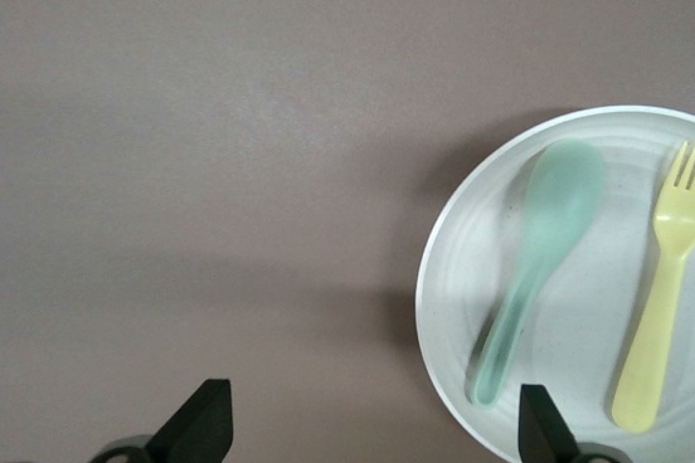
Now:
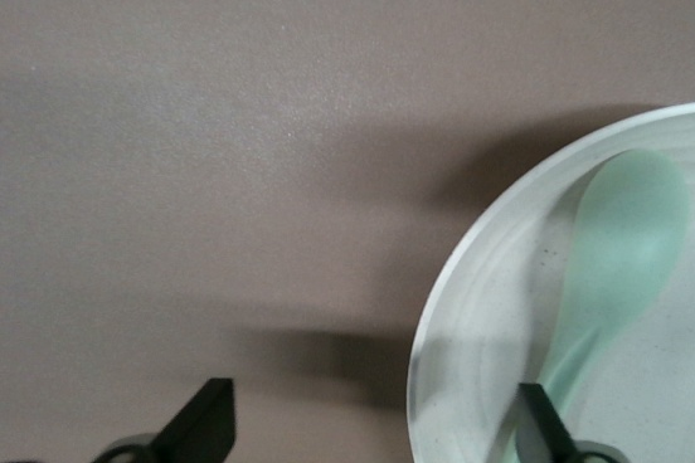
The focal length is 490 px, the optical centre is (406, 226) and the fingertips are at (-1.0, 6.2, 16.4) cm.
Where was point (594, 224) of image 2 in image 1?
[540, 187]
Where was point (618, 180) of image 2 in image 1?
[556, 159]
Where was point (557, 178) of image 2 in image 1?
[516, 156]
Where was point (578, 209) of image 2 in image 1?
[530, 179]
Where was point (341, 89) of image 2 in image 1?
[371, 97]
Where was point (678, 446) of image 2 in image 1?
[603, 345]
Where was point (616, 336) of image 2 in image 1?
[559, 267]
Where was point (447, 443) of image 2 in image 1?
[443, 346]
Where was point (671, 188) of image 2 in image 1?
[591, 163]
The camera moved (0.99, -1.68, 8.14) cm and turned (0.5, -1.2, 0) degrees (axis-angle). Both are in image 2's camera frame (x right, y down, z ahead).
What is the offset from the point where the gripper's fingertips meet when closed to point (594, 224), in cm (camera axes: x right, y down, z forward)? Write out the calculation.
In image 1: (540, 187)
Lens distortion: small
Without the rotation = (540, 187) rotated by (-0.5, 1.2, 0) degrees = (551, 191)
Parallax in x = 551 − 594 = -43 px
Pixels from centre = 551 − 406 = 145 px
Depth = (focal length × move right − pixels from centre × move ahead) / parallax = (490 × 0.99 − 145 × 8.14) / (-43) = (485.1 − 1180.3) / (-43) = -695.2 / (-43) = 16.2 cm
Right of the camera = (x − centre x) × depth / focal length = (594 − 406) × 16.2 / 490 = 6.2 cm
Down from the camera = (y − centre y) × depth / focal length = (224 − 226) × 16.2 / 490 = -0.1 cm
Offset = (right, down, depth) − fingertips = (6.2, -0.1, 16.2) − (-1.0, 6.2, 16.4) = (7.2, -6.3, -0.2) cm
Between the fingers? no
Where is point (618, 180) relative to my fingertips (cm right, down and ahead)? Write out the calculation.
In image 1: (556, 159)
Lens distortion: small
Without the rotation = (556, 159) rotated by (-0.5, 1.2, 0) degrees = (567, 163)
Parallax in x = 567 − 618 = -51 px
Pixels from centre = 567 − 406 = 161 px
Depth = (focal length × move right − pixels from centre × move ahead) / parallax = (490 × 0.99 − 161 × 8.14) / (-51) = (485.1 − 1310.54) / (-51) = -825.44 / (-51) = 16.2 cm
Right of the camera = (x − centre x) × depth / focal length = (618 − 406) × 16.2 / 490 = 7.0 cm
Down from the camera = (y − centre y) × depth / focal length = (180 − 226) × 16.2 / 490 = -1.5 cm
Offset = (right, down, depth) − fingertips = (7.0, -1.5, 16.2) − (-1.0, 6.2, 16.4) = (8.0, -7.7, -0.2) cm
Between the fingers? no
